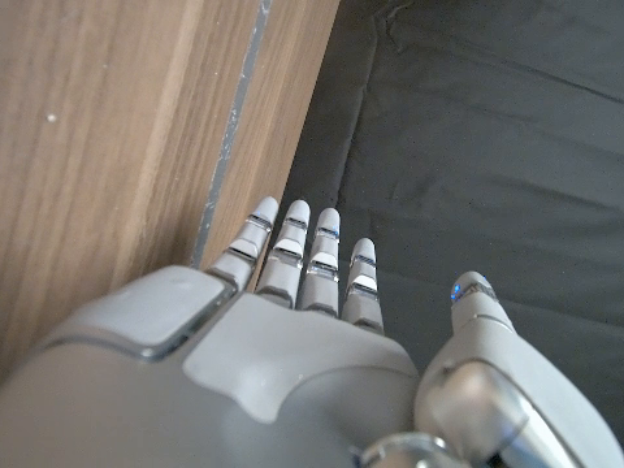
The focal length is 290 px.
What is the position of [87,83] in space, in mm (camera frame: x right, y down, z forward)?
(-78, -49, 117)

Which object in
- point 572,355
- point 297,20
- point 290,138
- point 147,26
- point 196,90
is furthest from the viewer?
point 572,355

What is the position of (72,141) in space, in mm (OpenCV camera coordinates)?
(-84, -30, 117)

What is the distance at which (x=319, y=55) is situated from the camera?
1.433 ft

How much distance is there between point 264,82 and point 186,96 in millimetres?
116

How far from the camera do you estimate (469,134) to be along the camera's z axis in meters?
0.475

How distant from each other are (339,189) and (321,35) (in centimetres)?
20.7

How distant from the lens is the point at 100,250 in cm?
14.7

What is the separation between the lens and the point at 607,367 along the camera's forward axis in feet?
1.570

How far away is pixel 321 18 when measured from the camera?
15.39 inches

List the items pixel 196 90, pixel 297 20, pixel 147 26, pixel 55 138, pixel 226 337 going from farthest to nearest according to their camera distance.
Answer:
1. pixel 297 20
2. pixel 196 90
3. pixel 147 26
4. pixel 55 138
5. pixel 226 337

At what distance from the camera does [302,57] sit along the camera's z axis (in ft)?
1.175

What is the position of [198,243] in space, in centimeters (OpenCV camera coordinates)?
(-8.7, 0.8, 24.1)

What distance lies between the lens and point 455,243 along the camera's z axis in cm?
48.9

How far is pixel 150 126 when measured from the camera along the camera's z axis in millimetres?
152

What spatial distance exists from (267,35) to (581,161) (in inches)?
22.00

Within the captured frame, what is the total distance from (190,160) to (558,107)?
0.592m

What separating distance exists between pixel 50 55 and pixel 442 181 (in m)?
0.493

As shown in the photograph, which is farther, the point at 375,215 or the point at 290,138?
the point at 375,215

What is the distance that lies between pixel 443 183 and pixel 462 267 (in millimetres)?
143

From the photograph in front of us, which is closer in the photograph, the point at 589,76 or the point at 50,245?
the point at 50,245

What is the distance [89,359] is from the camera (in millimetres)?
56

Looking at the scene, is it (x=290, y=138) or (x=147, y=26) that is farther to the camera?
(x=290, y=138)
